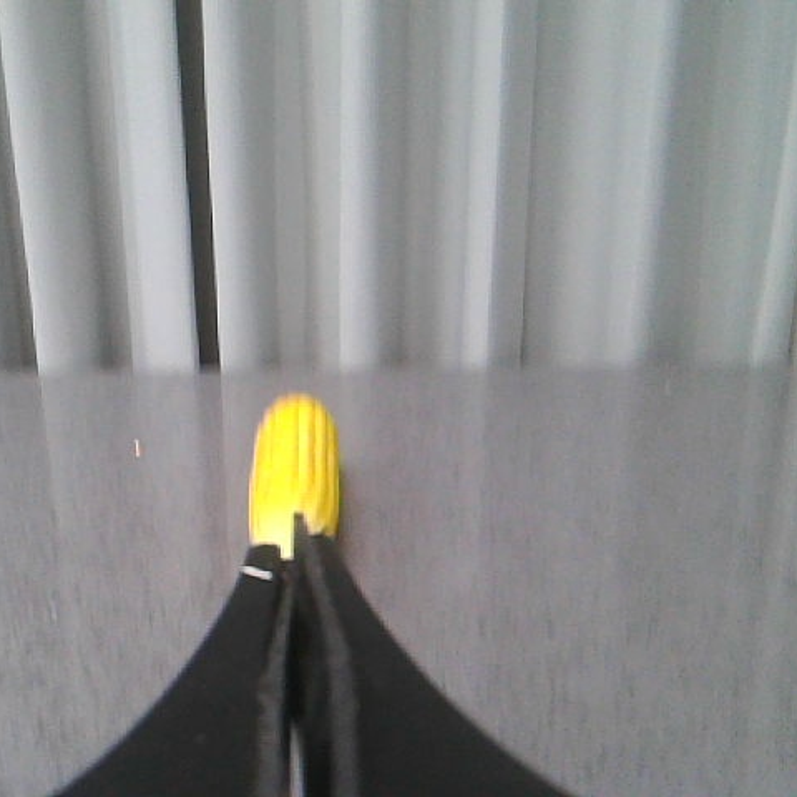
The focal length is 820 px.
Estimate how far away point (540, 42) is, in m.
0.683
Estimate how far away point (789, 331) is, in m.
0.732
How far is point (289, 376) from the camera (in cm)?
74.4
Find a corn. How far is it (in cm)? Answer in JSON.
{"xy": [298, 470], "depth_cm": 40.9}
